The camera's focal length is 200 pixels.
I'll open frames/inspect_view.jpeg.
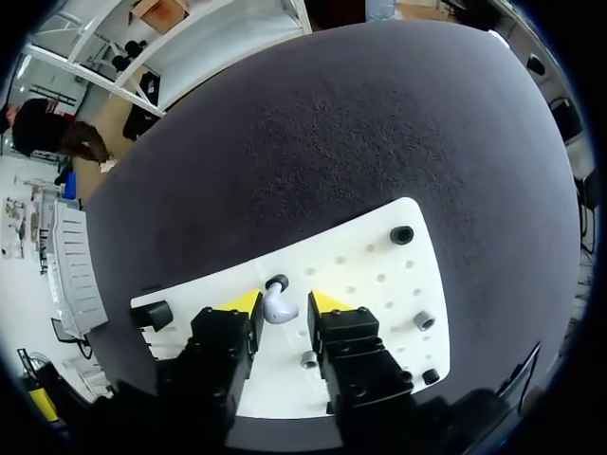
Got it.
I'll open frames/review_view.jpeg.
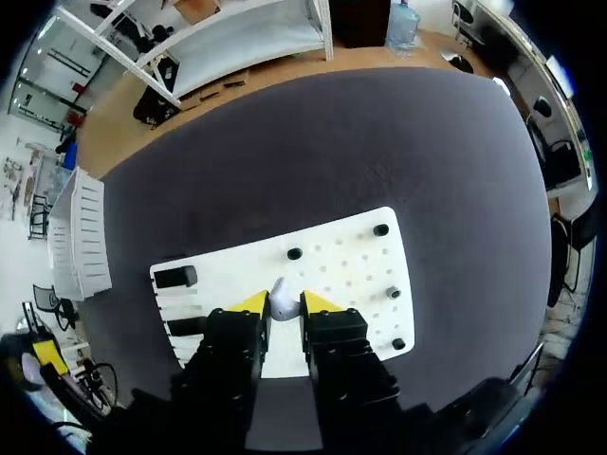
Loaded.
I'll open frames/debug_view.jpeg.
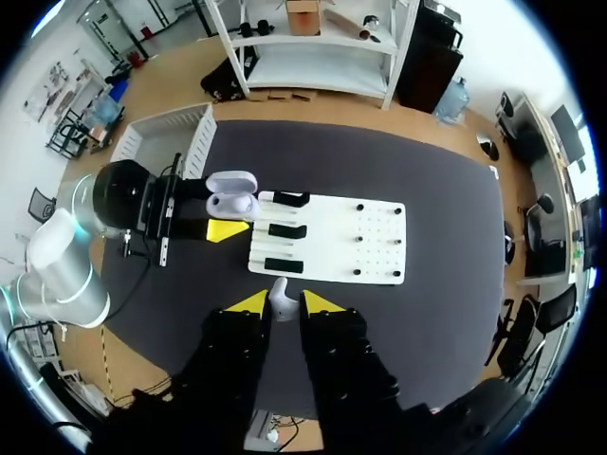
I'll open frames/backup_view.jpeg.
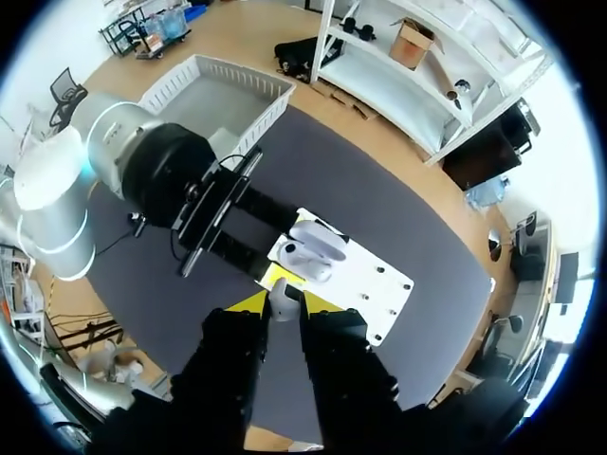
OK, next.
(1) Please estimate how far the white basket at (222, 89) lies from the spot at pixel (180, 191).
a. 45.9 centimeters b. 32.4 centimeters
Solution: a.
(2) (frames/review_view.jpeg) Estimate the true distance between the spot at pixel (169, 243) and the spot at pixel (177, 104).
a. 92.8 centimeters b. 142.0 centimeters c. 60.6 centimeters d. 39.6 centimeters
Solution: b.
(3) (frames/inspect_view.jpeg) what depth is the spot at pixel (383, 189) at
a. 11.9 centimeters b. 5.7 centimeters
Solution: a.
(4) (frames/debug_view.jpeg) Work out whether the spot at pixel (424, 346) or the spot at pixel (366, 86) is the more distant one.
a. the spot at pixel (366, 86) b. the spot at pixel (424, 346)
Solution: a.
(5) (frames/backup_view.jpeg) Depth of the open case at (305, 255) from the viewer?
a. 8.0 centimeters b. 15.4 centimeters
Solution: b.
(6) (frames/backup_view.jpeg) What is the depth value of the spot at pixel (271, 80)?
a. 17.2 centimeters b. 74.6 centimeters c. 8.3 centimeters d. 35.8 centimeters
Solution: d.
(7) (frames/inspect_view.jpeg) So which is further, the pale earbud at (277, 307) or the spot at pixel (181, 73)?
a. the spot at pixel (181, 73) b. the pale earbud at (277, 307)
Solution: a.
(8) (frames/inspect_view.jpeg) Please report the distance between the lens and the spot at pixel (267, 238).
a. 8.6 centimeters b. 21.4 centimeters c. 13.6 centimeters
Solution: c.
